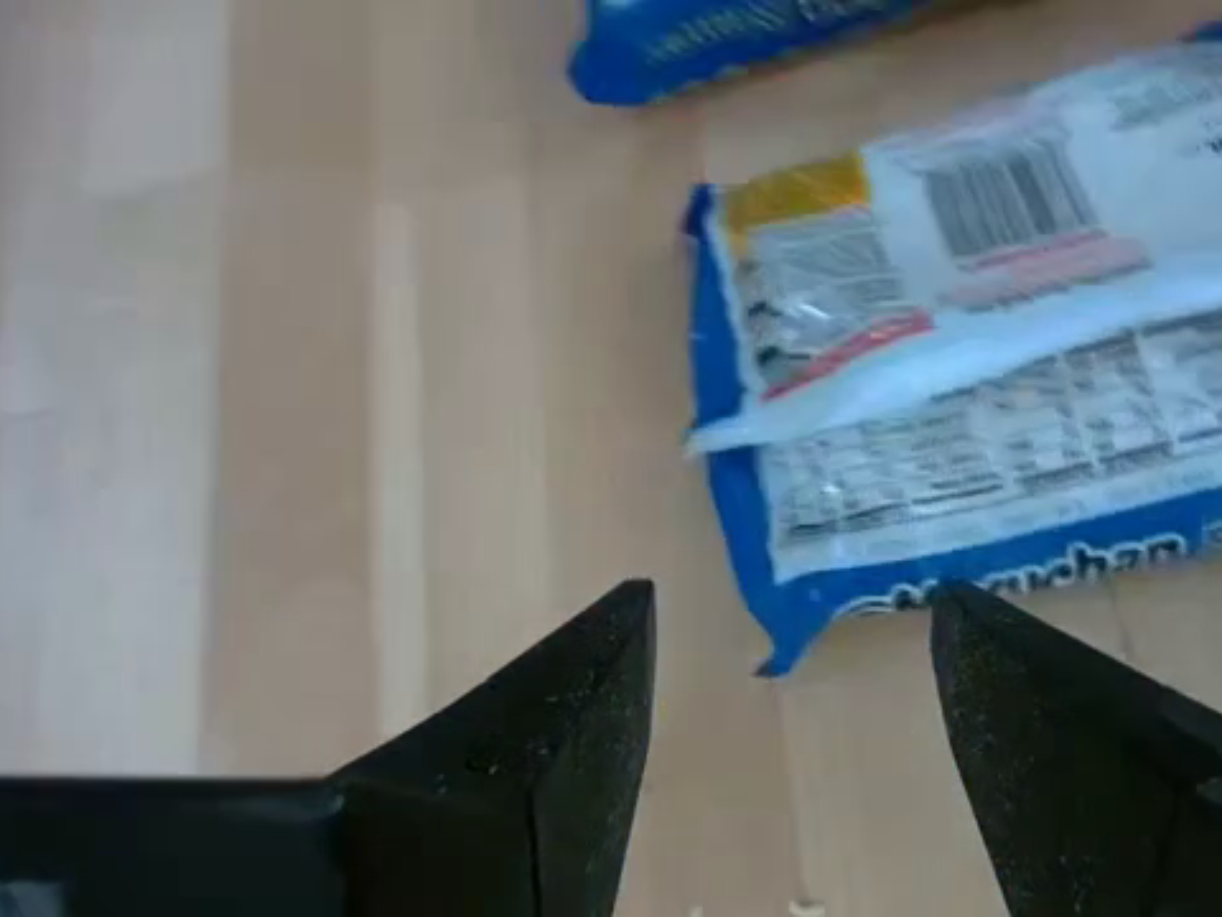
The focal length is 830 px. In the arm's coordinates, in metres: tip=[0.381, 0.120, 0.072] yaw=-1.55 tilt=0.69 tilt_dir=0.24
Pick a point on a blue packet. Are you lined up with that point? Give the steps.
Blue packet: pixel (1220, 429)
Where the gripper would land if lowered straight down: (826, 664)
Gap right in the picture ≈ 0.075 m
Gap up in the picture ≈ 0.036 m
Picture right, in the arm's axes = (cos(yaw), sin(yaw)) = (cos(-1.55), sin(-1.55)) = (0.021, -1.000)
Picture up, in the arm's axes = (-sin(yaw), cos(yaw)) = (1.000, 0.021)
Move = gap right × picture right + gap up × picture up = 0.075 × (0.021, -1.000) + 0.036 × (1.000, 0.021) = (0.038, -0.074) m
New position = tip + move = (0.381, 0.120) + (0.038, -0.074) = (0.419, 0.046) m
Distance to move = √(0.038² + (-0.074)²) = 0.083 m
Lined up (within 0.02 m)? 0.083 ≥ 0.02, so no
